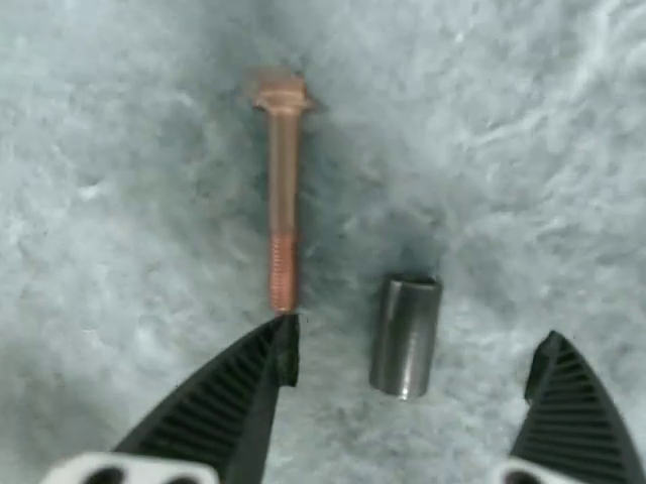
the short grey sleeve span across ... 17 millimetres
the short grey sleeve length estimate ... 34 millimetres
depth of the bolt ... 137 millimetres
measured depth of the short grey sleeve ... 127 millimetres
